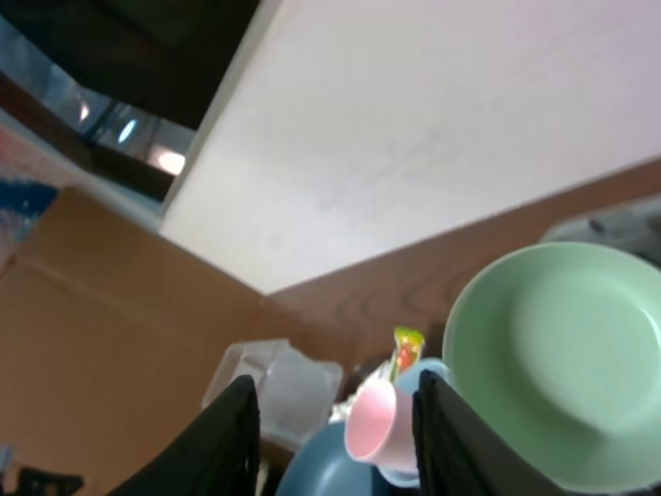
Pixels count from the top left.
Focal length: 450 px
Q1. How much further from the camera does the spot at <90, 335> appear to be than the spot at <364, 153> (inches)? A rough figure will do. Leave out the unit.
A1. 20

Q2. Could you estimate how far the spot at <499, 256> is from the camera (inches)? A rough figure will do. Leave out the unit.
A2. 21

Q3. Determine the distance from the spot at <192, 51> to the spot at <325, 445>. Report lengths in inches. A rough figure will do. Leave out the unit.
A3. 22

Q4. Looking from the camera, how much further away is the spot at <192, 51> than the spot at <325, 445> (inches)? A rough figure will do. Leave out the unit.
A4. 3

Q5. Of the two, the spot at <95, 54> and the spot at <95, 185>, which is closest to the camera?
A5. spot at <95, 54>

